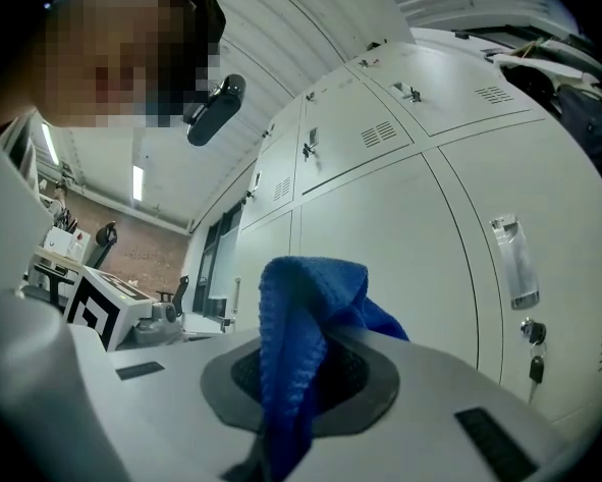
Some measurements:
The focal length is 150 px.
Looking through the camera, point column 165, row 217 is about 392 cm away.
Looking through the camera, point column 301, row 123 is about 55 cm away.
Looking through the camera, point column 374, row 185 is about 24 cm away.
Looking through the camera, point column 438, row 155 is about 18 cm away.
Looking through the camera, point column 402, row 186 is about 21 cm away.
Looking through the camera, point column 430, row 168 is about 18 cm away.
